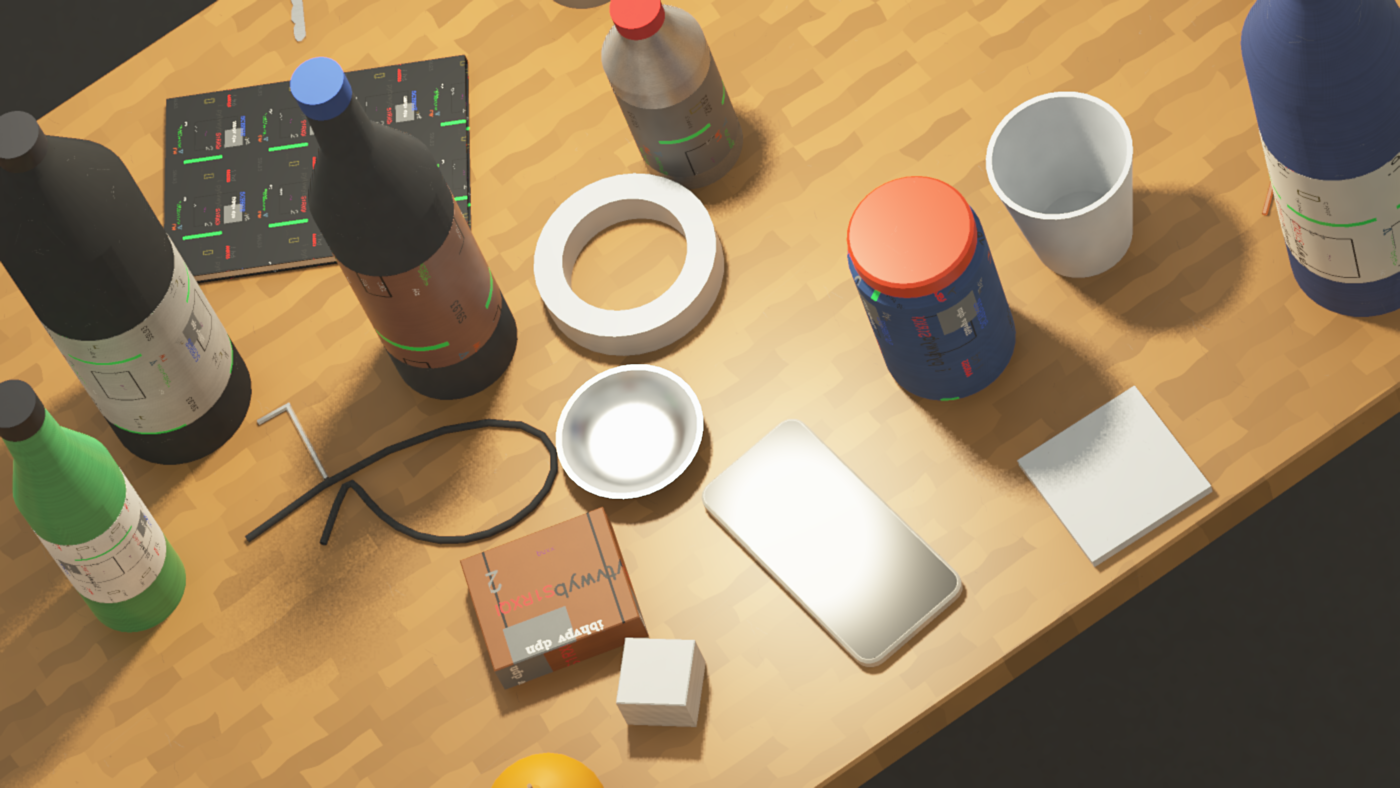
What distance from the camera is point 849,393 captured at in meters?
3.02

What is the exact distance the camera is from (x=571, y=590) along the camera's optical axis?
2.96 metres

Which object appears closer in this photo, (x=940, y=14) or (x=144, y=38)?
(x=940, y=14)

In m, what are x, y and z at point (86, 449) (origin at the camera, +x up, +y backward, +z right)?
(-0.031, -2.917, -0.344)

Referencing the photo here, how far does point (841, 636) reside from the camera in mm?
2934

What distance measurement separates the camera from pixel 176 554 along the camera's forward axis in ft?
9.99

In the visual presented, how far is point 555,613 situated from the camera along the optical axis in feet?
9.71

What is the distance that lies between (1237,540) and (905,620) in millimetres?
810

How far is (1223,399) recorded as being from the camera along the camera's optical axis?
9.721 ft

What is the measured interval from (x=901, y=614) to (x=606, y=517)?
18.2 cm

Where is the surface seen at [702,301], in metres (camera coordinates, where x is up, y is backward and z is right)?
(0.054, -3.050, 0.001)

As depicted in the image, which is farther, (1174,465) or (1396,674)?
(1396,674)

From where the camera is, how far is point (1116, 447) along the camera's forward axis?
2955mm

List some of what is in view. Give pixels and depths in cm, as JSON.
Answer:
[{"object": "box", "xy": [553, 598], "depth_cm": 296.4}, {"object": "hex key", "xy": [301, 434], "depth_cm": 307.9}]

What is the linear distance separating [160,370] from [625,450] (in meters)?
0.27

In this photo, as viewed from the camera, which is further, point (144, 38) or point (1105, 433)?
point (144, 38)

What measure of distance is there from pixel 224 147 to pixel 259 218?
0.192 feet

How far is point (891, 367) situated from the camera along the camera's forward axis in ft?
9.81
